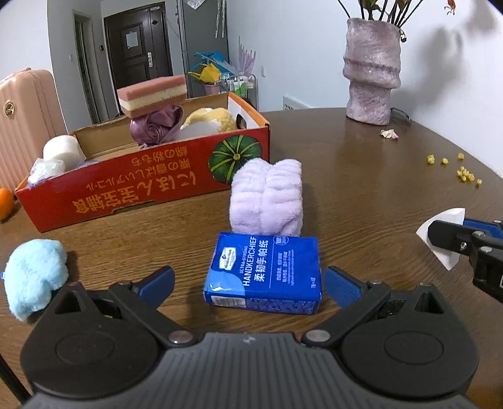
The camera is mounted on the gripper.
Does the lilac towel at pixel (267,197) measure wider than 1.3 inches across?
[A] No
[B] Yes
B
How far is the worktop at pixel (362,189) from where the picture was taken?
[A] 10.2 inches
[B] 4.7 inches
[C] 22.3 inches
A
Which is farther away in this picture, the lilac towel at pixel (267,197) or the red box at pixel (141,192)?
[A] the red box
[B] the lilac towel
A
